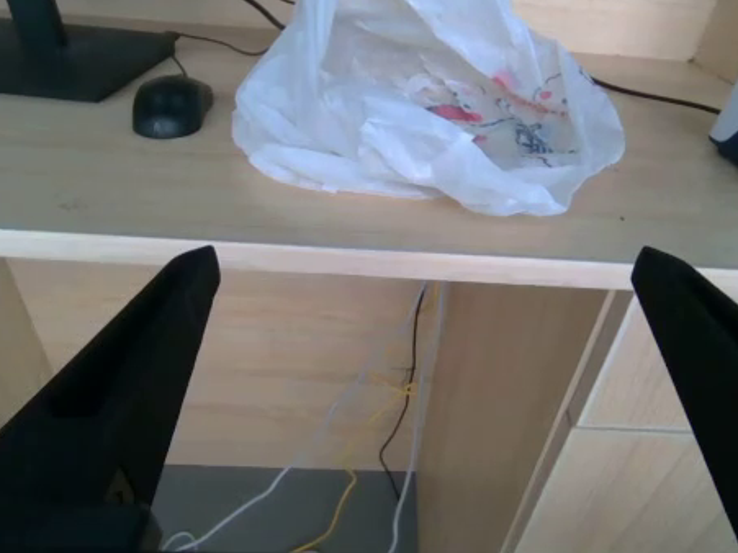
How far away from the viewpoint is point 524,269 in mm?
313

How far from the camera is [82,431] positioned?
7.7 cm

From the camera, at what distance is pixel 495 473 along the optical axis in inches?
23.09

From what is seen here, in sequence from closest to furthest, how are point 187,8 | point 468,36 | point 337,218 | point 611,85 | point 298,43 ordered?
point 337,218 < point 298,43 < point 468,36 < point 611,85 < point 187,8

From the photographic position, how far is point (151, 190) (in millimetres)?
355

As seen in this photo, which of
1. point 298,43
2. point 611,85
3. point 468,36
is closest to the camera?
point 298,43

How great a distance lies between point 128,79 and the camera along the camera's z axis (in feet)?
1.682

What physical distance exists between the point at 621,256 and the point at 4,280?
975 mm

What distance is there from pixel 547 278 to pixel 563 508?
0.268 m

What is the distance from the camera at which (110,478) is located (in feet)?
0.255

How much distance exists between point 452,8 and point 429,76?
0.214 feet

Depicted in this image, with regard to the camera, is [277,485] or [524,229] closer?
[524,229]

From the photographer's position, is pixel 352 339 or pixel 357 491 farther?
pixel 357 491

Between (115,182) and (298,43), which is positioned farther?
(298,43)

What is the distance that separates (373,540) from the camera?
1119 mm

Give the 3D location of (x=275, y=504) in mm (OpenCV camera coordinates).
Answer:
(-201, 497, 1175)

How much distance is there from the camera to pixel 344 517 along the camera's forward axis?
1.151 metres

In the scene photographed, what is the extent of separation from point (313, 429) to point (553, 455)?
815 mm

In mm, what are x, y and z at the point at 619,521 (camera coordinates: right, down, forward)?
(231, 226, 485)

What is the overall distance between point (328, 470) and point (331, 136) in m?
1.028

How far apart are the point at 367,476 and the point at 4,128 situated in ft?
3.291

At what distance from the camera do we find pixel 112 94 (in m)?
0.492

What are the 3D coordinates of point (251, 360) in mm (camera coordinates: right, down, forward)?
(-228, 165, 1062)
